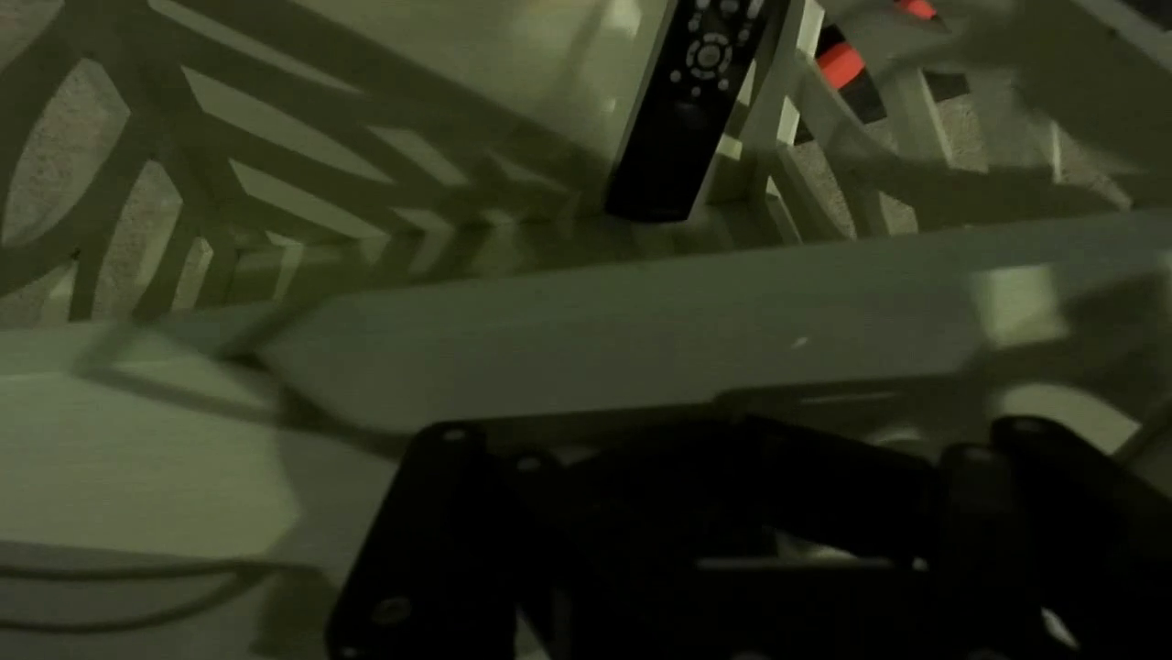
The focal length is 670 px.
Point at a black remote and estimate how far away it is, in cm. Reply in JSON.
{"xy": [718, 26], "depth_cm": 37.7}
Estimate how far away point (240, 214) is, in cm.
45.7
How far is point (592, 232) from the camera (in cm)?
48.6
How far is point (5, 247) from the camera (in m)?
0.269
